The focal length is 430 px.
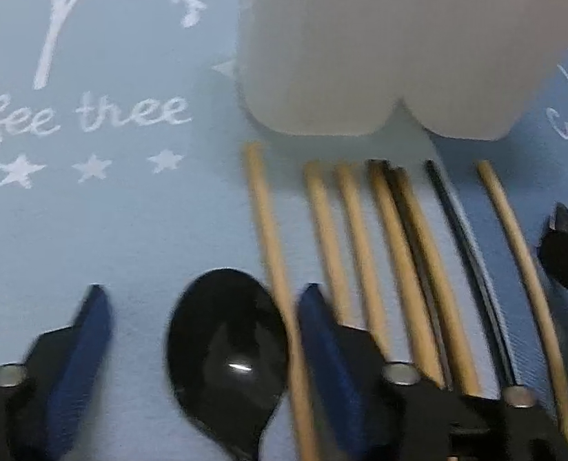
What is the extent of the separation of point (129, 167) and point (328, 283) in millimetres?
81

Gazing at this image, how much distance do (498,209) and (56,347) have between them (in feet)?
0.567

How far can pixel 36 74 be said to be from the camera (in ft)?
0.515

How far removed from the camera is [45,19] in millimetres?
175

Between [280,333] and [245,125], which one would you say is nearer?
[280,333]

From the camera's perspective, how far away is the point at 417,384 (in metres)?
0.081

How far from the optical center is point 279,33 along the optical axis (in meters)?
0.127

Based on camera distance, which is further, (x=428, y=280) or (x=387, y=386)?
(x=428, y=280)

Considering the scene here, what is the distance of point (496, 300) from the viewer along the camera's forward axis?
0.489 feet

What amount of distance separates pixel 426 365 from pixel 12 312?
0.131 metres

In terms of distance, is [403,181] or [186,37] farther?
[186,37]

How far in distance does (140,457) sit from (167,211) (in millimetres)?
80

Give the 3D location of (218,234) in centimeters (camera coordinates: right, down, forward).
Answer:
(-2.2, 0.1, 13.8)

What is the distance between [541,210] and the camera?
0.582 feet

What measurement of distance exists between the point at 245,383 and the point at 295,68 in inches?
3.97

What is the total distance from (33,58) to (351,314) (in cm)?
17.7

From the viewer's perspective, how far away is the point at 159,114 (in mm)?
158

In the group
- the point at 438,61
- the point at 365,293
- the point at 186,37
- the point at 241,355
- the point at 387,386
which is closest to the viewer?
the point at 387,386

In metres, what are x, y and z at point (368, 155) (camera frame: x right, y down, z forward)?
(0.035, -0.030, 0.169)

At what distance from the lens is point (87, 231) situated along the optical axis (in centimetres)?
12.8

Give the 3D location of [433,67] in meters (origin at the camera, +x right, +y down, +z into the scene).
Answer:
(0.065, -0.065, 0.161)

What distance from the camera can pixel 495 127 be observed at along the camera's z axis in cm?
18.3

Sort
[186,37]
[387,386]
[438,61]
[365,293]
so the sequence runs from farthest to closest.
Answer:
[186,37], [438,61], [365,293], [387,386]
